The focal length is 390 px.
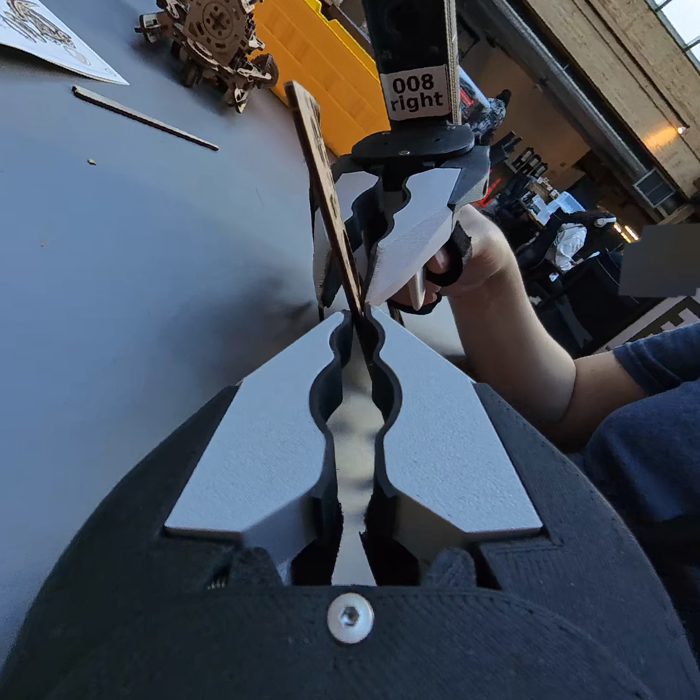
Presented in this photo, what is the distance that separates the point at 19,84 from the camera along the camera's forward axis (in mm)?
210

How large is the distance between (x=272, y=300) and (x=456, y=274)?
110 mm

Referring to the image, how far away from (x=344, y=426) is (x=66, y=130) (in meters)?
0.218

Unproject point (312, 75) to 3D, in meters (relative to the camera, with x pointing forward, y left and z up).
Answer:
(0.483, 0.045, 0.342)

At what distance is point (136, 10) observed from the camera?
375mm

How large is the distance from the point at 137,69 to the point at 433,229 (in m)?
0.295

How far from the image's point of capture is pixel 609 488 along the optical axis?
0.868 ft

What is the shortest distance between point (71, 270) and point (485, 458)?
0.573 feet

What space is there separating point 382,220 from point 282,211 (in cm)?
13.1

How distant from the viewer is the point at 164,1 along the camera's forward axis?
1.098 ft

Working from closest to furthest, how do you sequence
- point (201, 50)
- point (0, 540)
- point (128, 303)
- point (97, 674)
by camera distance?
point (97, 674) < point (0, 540) < point (128, 303) < point (201, 50)

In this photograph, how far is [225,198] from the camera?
0.910 feet

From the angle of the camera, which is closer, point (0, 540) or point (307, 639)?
point (307, 639)

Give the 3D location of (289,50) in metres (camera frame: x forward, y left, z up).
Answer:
(0.476, 0.072, 0.368)

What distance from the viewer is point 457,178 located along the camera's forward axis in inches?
7.59

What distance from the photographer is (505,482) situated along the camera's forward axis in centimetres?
7.1

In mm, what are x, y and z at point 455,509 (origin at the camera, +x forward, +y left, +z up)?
(67, -18, -27)

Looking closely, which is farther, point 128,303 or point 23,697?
point 128,303

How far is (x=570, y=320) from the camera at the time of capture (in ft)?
7.143

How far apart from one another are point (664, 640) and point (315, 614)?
4.6 cm

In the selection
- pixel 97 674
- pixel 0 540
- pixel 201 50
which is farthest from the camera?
pixel 201 50

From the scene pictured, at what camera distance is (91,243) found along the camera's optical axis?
17.9 cm

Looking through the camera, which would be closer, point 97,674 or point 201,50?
point 97,674
